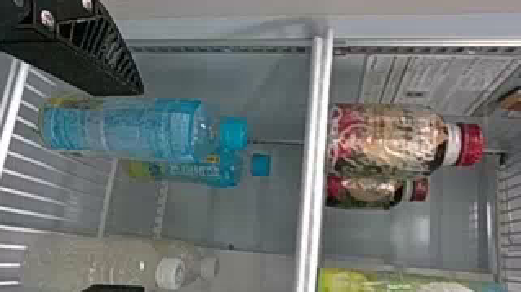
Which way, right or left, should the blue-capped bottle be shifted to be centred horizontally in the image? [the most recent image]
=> Right.
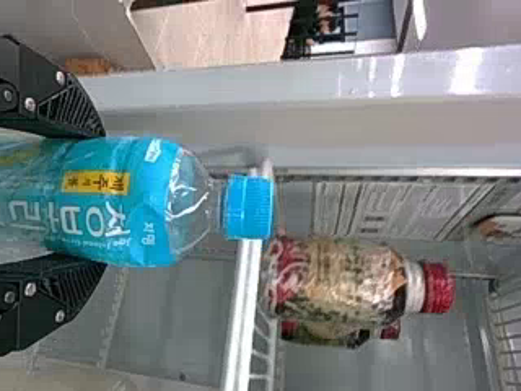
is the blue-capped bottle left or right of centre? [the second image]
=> Left.
